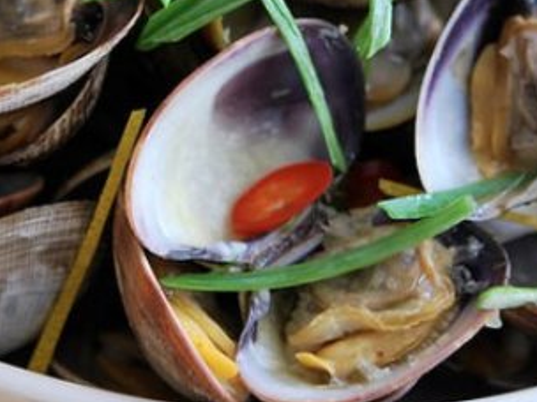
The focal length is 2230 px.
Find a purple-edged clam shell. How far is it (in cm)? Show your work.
Position in the image: (380, 381)
Edge pixels: (249, 388), (507, 272)
Span in pixels = sqrt((507 - 249)**2 + (388 - 272)**2) = 283 px
True span ~ 3.8 cm
Distance from the camera = focal length * true span / span in pixels = 2230 * 3.8 / 283 = 29.9 cm
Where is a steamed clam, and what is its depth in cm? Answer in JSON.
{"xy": [520, 78], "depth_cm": 32.1}
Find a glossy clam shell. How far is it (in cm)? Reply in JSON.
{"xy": [2, 97], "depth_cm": 30.2}
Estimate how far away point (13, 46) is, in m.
0.322
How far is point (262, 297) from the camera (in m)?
0.306
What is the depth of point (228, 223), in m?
0.314
